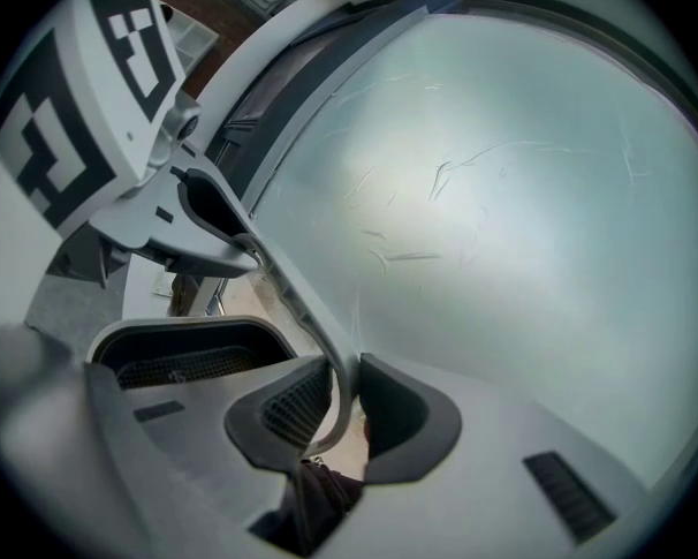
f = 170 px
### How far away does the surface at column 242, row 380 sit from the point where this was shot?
6.5 centimetres

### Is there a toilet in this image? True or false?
false

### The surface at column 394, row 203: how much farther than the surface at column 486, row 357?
8.0 centimetres

